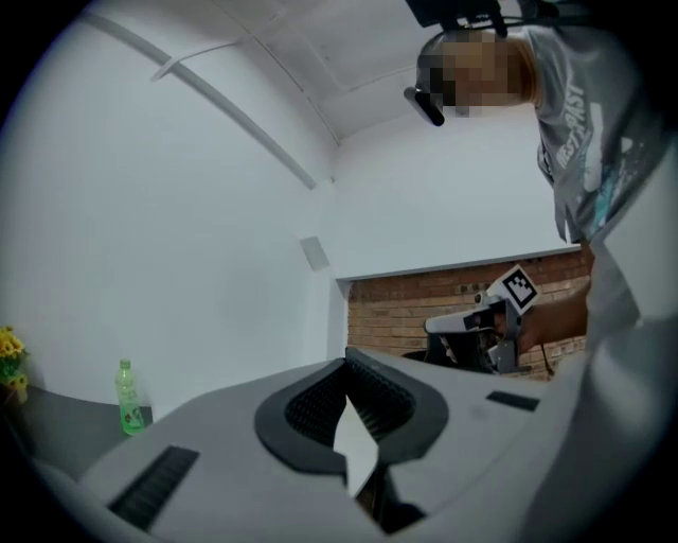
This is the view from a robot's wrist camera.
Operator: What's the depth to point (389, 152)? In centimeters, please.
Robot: It's roughly 118.5 centimeters from the lens.
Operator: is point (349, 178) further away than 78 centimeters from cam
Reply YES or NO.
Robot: YES.
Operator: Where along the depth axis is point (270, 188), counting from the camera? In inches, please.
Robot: The camera is 33.6 inches from point (270, 188).
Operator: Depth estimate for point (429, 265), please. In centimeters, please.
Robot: Close to 78.1 centimeters.
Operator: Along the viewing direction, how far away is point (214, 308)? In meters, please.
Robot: It's about 0.533 meters away.
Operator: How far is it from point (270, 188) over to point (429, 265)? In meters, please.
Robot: 1.008 meters or so.
